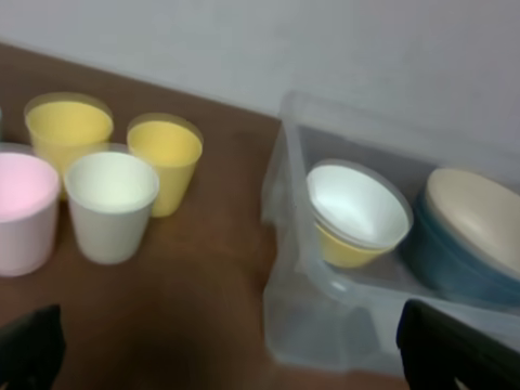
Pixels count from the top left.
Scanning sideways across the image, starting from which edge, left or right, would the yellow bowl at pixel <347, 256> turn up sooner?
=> right
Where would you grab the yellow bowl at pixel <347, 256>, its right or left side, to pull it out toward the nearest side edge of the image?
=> right
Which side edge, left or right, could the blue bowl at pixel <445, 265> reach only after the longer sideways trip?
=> left
